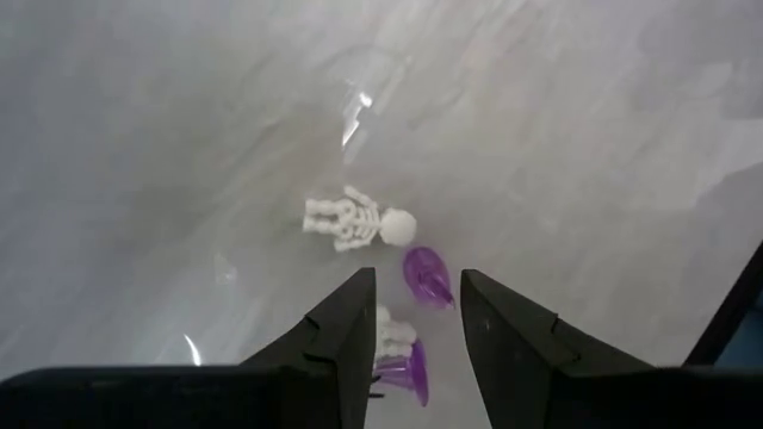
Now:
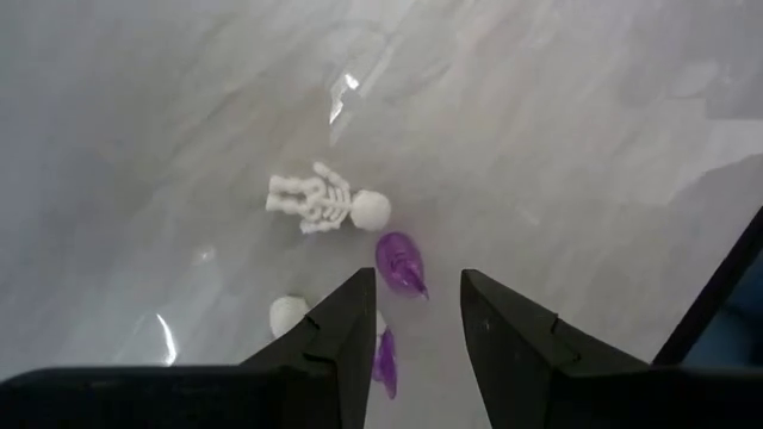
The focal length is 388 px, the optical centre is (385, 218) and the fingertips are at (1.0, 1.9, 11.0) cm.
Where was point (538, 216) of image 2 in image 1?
[558, 226]
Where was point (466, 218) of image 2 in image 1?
[488, 230]
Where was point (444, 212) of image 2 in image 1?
[467, 226]
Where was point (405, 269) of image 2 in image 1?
[432, 281]
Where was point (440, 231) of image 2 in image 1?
[464, 244]
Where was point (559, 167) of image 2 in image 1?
[577, 177]
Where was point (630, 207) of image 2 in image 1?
[649, 215]
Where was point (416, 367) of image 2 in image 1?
[447, 376]
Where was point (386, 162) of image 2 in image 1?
[411, 181]
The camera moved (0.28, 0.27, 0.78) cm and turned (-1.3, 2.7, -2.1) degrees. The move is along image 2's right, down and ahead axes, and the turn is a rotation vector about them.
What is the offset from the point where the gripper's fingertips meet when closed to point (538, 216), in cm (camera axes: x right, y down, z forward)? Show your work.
In image 1: (558, 226)
Lens distortion: small
Without the rotation = (558, 226) rotated by (1.3, -2.7, 2.1) degrees = (536, 223)
Disparity in y = 223 - 216 = 7 px, too small to triangulate
Estimated depth ≈ 14.0 cm
Right of the camera = (x - centre x) * depth / focal length = (538 - 385) * 14.0 / 388 = 5.5 cm
Down from the camera = (y - centre y) * depth / focal length = (216 - 218) * 14.0 / 388 = -0.1 cm
Offset = (right, down, depth) - fingertips = (5.5, -0.1, 14.0) - (1.0, 1.9, 11.0) = (4.5, -2.0, 3.0) cm
Between the fingers? no
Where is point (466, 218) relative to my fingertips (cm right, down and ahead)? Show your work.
In image 1: (488, 230)
Lens distortion: small
Without the rotation = (488, 230) rotated by (1.3, -2.7, 2.1) degrees = (468, 224)
Disparity in y = 224 - 218 = 6 px, too small to triangulate
Estimated depth ≈ 13.2 cm
Right of the camera = (x - centre x) * depth / focal length = (466 - 385) * 13.2 / 388 = 2.8 cm
Down from the camera = (y - centre y) * depth / focal length = (218 - 218) * 13.2 / 388 = 0.0 cm
Offset = (right, down, depth) - fingertips = (2.8, 0.0, 13.2) - (1.0, 1.9, 11.0) = (1.8, -1.9, 2.2) cm
Between the fingers? no
